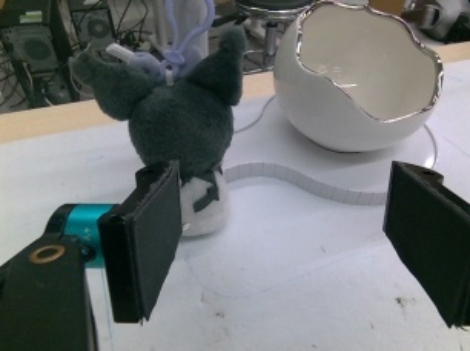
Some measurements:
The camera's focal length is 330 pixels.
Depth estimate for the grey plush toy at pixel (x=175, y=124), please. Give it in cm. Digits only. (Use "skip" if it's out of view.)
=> 18.3
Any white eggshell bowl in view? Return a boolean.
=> true
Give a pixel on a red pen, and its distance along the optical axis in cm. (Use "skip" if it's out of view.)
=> skip
